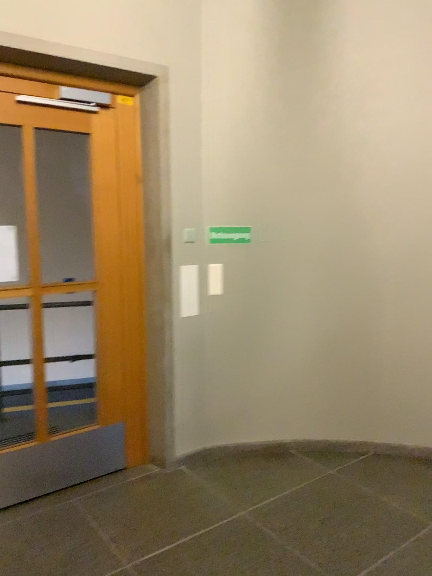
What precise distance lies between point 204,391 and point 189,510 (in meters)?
0.79

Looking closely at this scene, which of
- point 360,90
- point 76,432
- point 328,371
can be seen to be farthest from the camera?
point 328,371

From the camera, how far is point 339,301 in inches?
127

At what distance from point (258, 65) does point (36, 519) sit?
9.61ft

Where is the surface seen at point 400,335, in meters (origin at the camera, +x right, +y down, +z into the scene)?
(1.24, 0.36, 3.19)

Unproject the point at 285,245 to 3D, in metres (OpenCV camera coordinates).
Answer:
(0.47, -0.24, 3.18)

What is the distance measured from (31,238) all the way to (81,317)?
1.61m

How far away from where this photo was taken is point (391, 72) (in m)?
3.01

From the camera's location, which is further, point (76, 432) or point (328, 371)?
point (328, 371)

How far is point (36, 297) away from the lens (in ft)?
8.63

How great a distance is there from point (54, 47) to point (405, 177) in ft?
7.20

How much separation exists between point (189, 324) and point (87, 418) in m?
1.35

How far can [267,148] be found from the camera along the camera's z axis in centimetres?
309

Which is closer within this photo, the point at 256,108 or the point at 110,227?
the point at 110,227

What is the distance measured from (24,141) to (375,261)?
2.24 metres

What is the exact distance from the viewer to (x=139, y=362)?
10.1 ft

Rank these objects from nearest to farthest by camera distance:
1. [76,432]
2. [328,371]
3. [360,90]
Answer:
[76,432], [360,90], [328,371]

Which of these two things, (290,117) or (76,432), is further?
(290,117)

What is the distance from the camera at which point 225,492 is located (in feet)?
9.14

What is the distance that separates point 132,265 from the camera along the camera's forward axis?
2973 mm

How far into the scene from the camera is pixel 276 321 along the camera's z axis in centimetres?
324

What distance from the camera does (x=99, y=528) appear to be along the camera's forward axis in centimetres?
245

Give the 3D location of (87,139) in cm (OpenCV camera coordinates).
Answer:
(-74, -83, 278)
